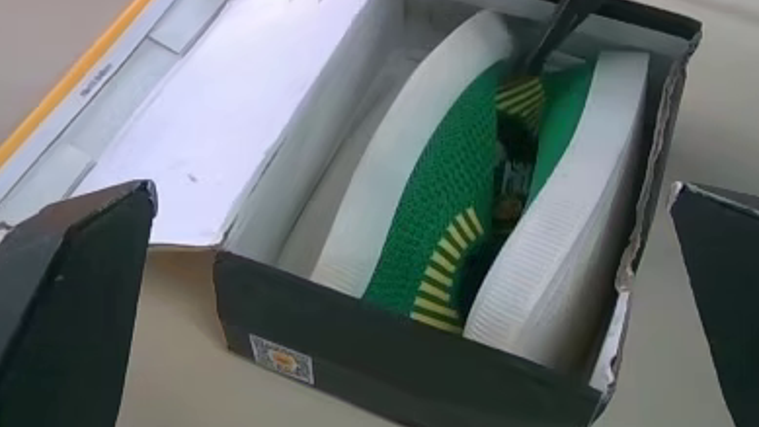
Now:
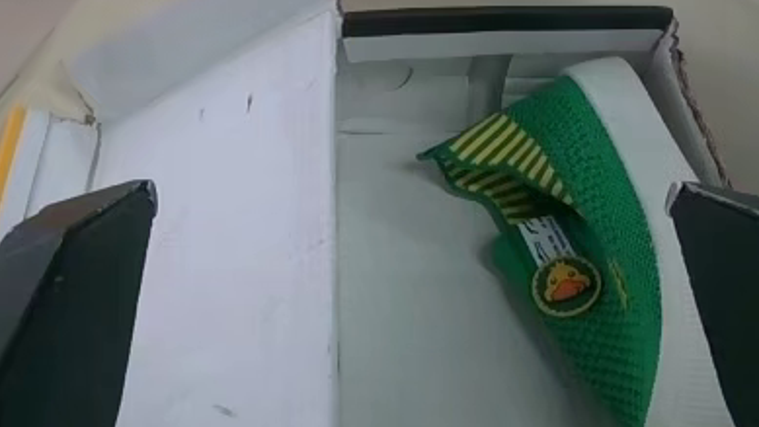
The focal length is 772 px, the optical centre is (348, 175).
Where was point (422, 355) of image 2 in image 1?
hidden
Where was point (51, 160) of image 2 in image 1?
[104, 148]
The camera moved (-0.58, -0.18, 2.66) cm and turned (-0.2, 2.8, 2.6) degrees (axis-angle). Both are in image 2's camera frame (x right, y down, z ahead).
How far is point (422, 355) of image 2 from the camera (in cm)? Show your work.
In image 1: hidden, so can't triangulate
Estimated depth ≈ 25.1 cm
